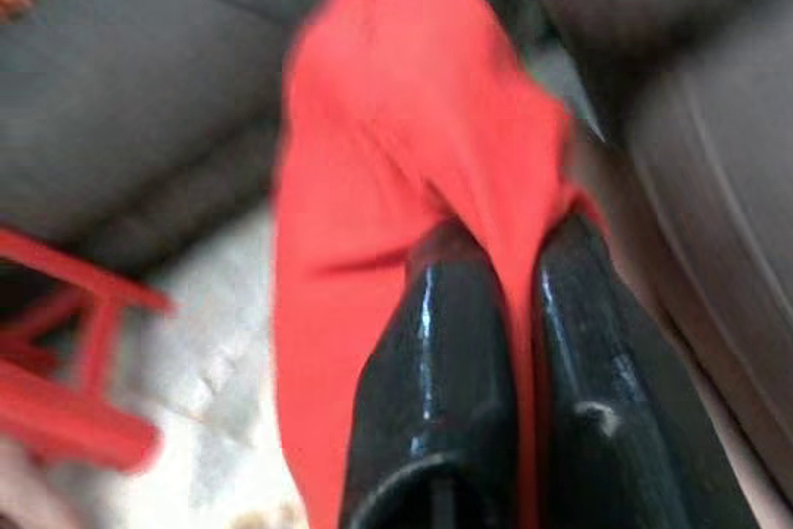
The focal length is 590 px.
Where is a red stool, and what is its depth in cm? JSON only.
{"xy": [66, 422], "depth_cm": 79.3}
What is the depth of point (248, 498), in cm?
74.1
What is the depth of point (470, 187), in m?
0.074
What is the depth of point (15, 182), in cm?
83.4
